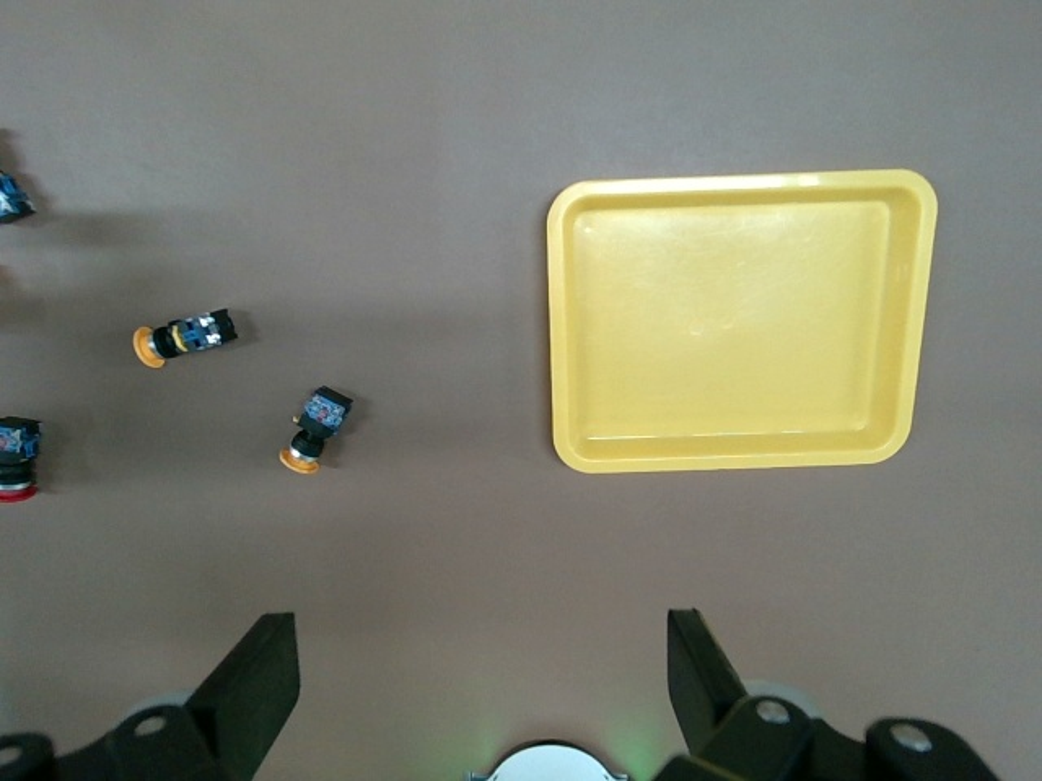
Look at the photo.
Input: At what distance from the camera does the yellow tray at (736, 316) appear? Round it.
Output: 59 cm
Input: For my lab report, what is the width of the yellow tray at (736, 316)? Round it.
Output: 34 cm
